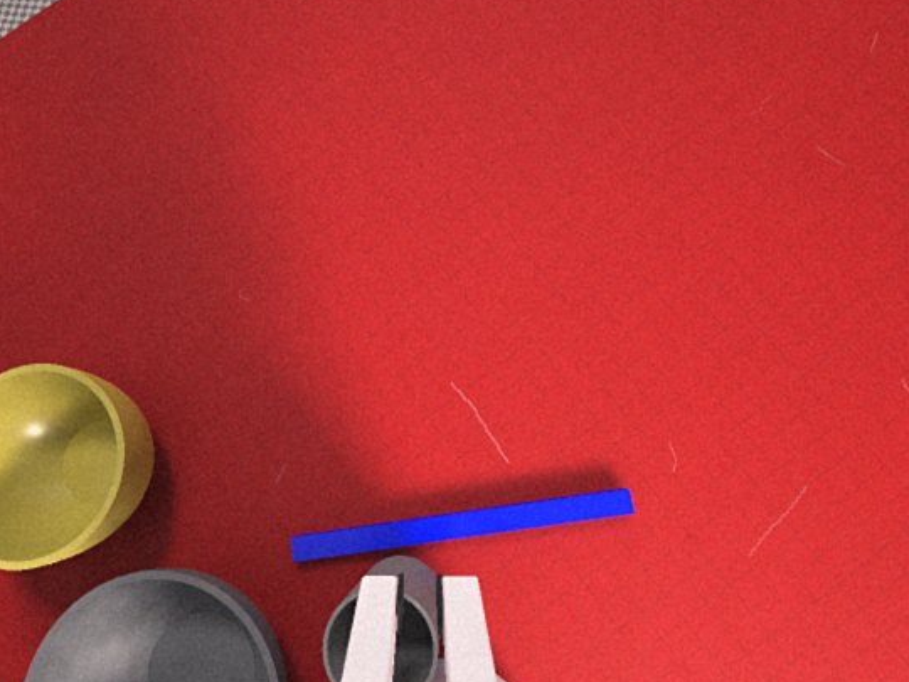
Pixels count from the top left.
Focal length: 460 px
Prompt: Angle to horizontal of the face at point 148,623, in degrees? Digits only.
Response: 40

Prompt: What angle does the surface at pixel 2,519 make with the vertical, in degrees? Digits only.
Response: 17

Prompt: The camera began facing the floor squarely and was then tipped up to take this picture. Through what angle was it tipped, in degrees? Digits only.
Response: 14

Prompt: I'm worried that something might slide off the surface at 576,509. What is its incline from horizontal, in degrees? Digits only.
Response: 0

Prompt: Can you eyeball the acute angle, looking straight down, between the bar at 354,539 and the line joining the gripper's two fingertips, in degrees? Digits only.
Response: 9

